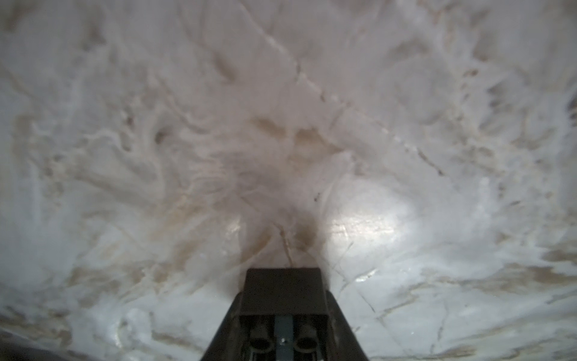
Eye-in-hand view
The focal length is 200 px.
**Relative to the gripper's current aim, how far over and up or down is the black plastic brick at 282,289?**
0.1 cm left, 1.9 cm up

